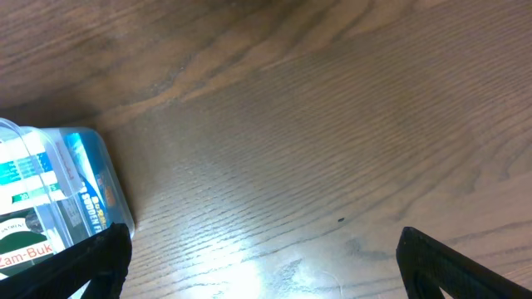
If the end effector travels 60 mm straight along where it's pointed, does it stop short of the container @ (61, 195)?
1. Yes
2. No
1
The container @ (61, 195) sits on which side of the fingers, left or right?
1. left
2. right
1
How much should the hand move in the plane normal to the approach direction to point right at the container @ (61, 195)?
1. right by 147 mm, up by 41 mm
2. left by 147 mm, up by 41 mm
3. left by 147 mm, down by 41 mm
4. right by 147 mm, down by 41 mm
3
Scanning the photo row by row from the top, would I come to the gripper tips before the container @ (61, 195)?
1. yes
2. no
2
